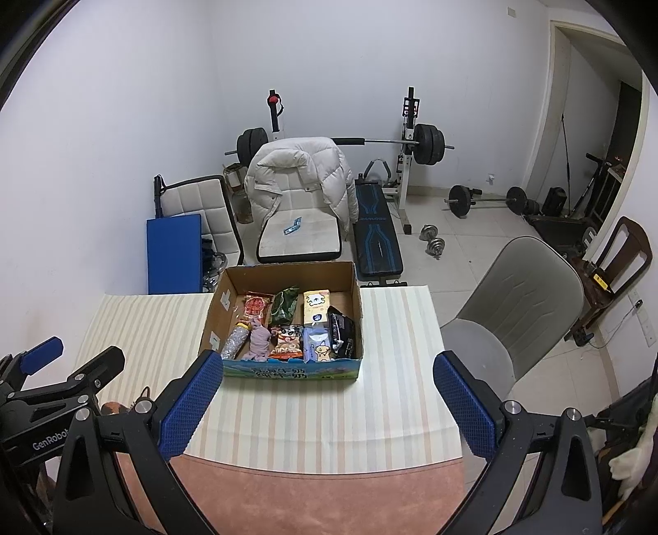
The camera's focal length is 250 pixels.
The yellow tissue pack at x=315, y=307 is more remote from the camera than the striped cloth at x=312, y=419 by 12 centimetres.
In the real scene, the grey chair at x=513, y=304 and the yellow tissue pack at x=315, y=307 are separated by 72 centimetres, point to point.
The grey chair at x=513, y=304 is at a depth of 73 centimetres.
Relative to the camera, the surface at x=344, y=189 sits at a depth of 133 centimetres.
The cardboard box at x=357, y=304 sits 54 centimetres from the camera.
Along the camera's viewing axis, the surface at x=385, y=329 is 60 centimetres out.
